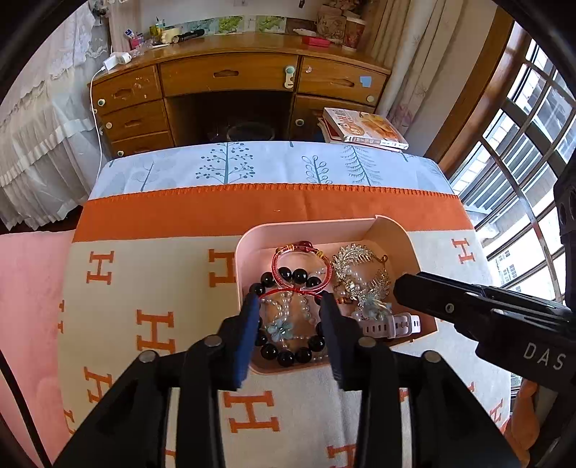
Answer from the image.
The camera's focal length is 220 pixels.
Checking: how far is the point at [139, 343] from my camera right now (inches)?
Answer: About 6.8in.
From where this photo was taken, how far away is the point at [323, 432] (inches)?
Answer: About 6.1in.
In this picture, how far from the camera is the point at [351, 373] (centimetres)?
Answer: About 6.4cm.
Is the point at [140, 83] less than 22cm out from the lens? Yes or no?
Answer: No.
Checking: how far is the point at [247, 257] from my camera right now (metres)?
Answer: About 0.218m.
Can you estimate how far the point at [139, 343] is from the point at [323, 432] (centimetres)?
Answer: About 20.4cm.
